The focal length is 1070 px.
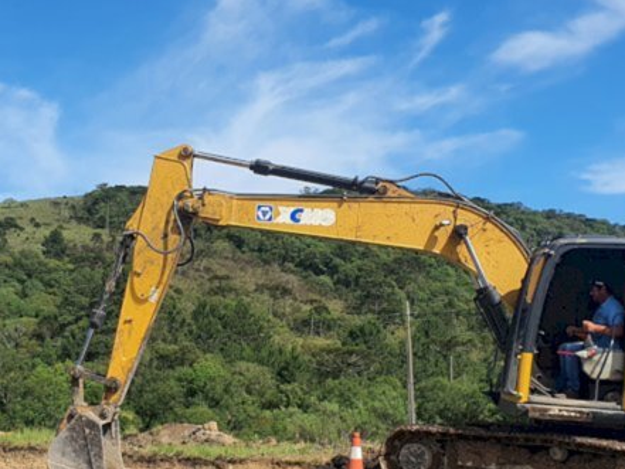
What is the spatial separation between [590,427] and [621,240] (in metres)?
2.06

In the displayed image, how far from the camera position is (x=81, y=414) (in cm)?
1247

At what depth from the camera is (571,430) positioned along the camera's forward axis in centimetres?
1186

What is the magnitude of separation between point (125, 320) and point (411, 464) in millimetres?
3740

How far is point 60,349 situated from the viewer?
138ft

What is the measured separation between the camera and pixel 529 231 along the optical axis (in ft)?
232

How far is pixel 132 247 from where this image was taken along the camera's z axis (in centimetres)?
1302

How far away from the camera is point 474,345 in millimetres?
46033

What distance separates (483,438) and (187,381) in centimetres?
2275

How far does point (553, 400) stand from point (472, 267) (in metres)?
1.80

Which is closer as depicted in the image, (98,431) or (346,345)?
(98,431)

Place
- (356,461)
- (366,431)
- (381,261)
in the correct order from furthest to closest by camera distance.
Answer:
(381,261) > (366,431) > (356,461)

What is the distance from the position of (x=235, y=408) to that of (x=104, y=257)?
1718 inches

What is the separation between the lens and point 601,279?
11.7m

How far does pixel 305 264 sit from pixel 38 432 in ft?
187

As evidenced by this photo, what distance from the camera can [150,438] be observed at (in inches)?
774

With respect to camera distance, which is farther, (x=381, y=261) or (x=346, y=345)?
(x=381, y=261)

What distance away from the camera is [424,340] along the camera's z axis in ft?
150

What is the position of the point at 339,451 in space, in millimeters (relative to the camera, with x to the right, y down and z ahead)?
(403, 3346, 16560)

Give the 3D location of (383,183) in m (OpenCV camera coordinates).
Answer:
(0.80, -0.58, 12.51)

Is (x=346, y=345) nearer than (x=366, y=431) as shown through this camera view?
No

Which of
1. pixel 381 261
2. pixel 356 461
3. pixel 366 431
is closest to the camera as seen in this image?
pixel 356 461

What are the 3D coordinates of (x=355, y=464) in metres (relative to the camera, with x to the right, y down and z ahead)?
(0.39, 2.18, 10.20)
